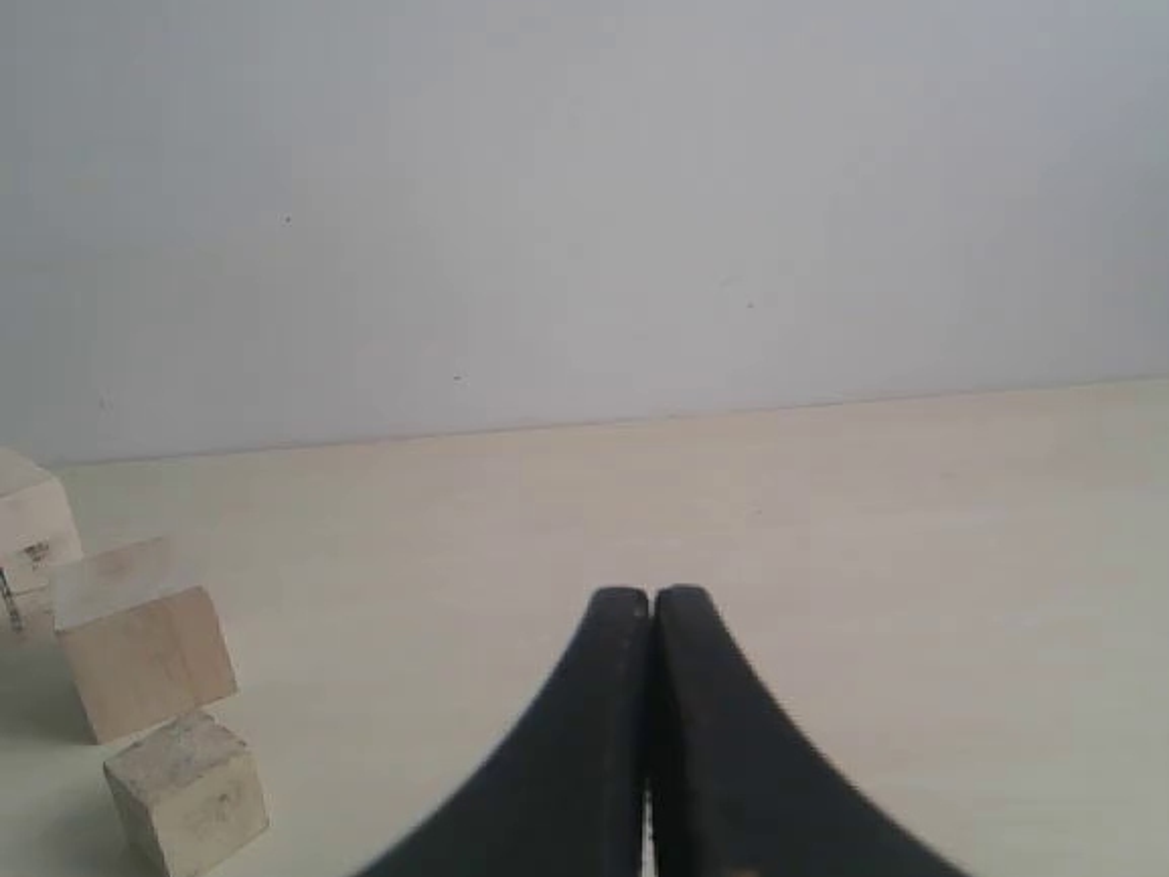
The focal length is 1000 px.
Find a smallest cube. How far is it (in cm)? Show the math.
Position in the image: (185, 803)
Edges: (128, 832), (253, 756)
Span in pixels = √((253 - 128)² + (832 - 756)²) = 146 px
Real span ≈ 5.3 cm
Distance = focal length × real span / span in pixels = 1000 × 5.3 / 146 = 36.3 cm
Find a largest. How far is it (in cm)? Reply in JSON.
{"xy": [31, 531], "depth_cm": 54.4}
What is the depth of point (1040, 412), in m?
0.66
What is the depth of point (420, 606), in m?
0.52
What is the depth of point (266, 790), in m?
0.41
